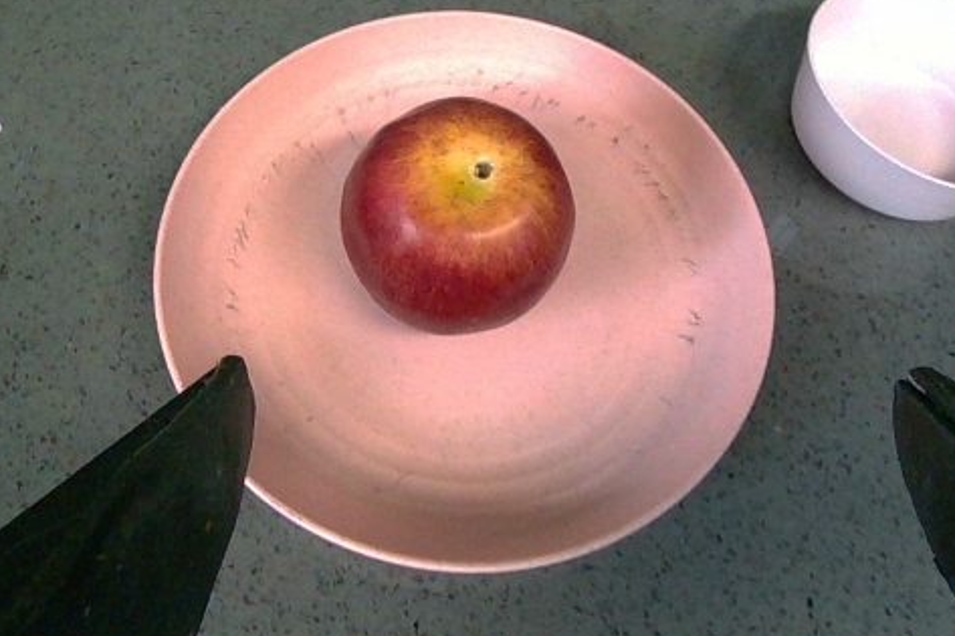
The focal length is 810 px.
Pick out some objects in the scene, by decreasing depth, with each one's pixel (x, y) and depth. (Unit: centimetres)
1. pink plate: [554, 435], 28.0 cm
2. red apple: [459, 215], 24.2 cm

